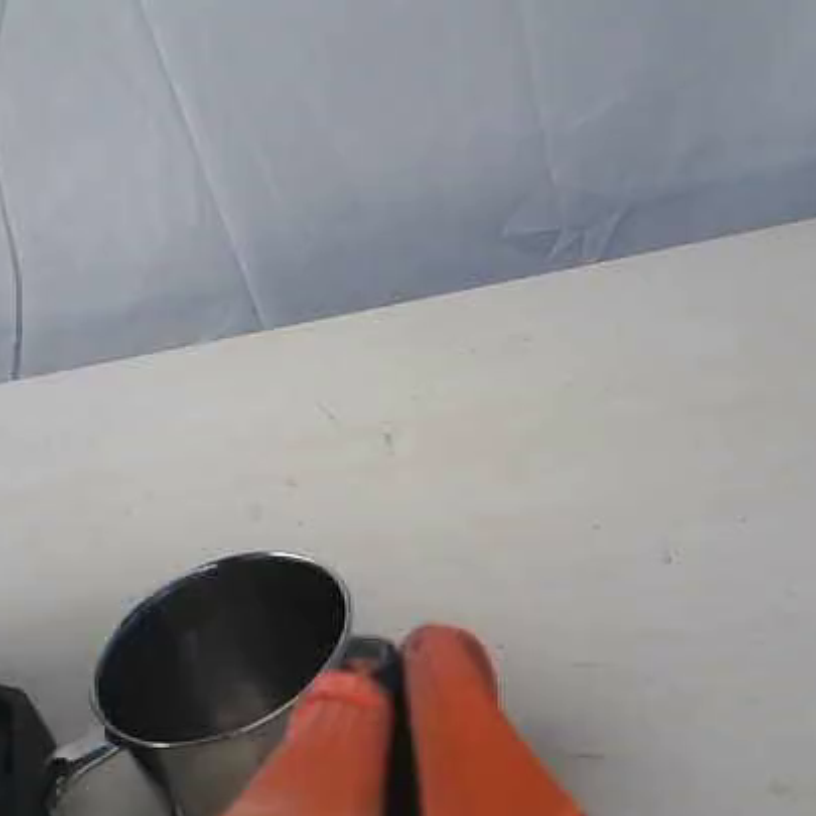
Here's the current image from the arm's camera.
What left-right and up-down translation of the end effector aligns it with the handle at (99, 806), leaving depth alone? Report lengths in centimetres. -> 11.4 to the left, 19.1 down
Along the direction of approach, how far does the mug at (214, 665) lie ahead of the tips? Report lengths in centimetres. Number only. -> 20.8
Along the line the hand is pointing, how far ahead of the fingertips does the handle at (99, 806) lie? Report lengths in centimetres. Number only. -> 20.7
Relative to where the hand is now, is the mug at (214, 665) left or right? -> left
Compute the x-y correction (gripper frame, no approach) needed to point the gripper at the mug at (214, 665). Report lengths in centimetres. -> 6.7 to the left, 13.0 down
